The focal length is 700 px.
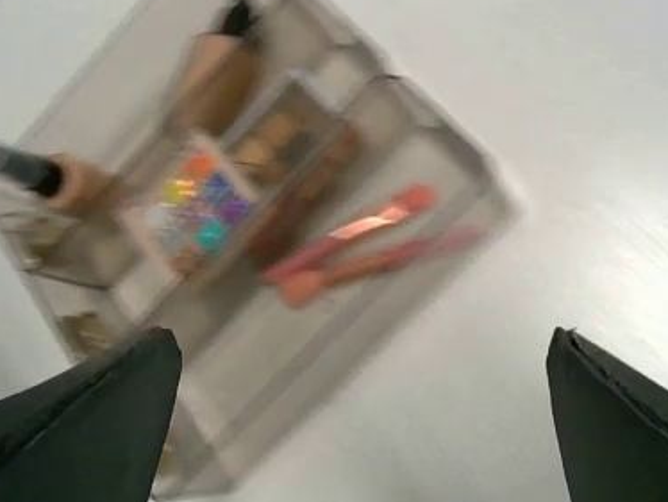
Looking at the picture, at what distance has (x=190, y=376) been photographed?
0.426m

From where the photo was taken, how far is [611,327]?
1.069 ft

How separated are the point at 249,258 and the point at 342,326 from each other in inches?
2.53

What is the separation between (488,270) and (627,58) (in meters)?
0.132

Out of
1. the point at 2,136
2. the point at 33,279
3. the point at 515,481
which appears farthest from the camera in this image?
the point at 2,136

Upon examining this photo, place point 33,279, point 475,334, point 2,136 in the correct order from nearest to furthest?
point 475,334
point 33,279
point 2,136

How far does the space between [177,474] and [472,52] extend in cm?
29.2

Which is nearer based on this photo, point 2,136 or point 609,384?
point 609,384

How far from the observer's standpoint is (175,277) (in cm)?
39.5

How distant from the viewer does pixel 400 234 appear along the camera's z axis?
15.19 inches

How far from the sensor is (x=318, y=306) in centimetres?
39.8

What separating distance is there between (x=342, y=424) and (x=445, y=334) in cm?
7.5

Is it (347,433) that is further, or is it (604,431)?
(347,433)

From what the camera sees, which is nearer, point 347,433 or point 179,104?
point 347,433

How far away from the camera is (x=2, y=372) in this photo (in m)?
0.496

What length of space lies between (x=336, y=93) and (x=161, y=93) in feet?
0.438

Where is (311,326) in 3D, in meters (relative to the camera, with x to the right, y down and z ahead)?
(-0.012, 0.043, 0.398)

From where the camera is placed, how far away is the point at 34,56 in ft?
1.837

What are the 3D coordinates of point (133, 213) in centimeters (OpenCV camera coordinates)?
(-11.6, -2.1, 41.6)

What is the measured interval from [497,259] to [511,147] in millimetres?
62

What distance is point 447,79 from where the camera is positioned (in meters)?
0.396

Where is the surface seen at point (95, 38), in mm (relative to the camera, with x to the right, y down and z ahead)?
(-175, -157, 534)

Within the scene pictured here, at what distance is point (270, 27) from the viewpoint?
0.454 meters
